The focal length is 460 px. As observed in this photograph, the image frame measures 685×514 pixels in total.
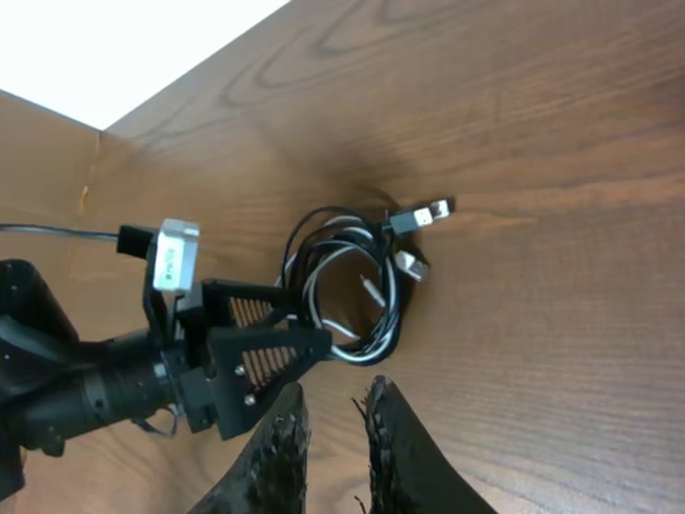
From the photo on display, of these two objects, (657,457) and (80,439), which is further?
(80,439)

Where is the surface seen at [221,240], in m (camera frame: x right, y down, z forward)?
(-0.152, -0.021, 0.579)

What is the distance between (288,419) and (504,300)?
27.0cm

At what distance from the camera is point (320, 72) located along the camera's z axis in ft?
1.700

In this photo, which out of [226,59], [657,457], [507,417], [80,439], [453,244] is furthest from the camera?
[80,439]

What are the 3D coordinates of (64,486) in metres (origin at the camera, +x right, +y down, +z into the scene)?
(-0.452, 0.373, 0.734)

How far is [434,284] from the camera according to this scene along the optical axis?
1.176 feet

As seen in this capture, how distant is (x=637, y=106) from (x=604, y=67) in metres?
0.038

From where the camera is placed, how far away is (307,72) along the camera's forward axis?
0.536m

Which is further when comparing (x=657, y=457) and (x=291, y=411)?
(x=657, y=457)

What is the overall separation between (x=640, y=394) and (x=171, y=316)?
0.910 feet

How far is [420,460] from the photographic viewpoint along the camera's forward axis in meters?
0.064

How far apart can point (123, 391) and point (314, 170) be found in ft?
0.952

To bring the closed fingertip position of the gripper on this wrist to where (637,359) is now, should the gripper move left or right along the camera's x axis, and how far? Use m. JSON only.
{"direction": "right", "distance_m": 0.167}

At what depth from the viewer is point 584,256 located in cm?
29.1

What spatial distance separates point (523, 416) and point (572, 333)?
60mm

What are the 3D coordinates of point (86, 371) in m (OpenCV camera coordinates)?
(-0.156, 0.070, 0.276)

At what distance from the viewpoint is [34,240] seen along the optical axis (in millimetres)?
926

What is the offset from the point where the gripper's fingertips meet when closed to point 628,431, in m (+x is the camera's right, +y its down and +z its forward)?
(0.159, 0.061, 0.161)

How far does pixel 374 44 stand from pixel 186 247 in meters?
0.309

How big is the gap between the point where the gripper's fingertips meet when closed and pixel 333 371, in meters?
0.319

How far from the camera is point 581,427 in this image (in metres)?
0.271

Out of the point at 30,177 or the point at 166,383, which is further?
the point at 30,177

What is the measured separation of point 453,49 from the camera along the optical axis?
15.68 inches

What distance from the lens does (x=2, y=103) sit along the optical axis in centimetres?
90.0

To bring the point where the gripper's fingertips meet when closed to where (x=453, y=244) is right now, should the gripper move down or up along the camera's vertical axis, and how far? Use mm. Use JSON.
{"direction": "up", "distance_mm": 44}

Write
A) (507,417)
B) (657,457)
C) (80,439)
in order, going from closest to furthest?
(657,457)
(507,417)
(80,439)
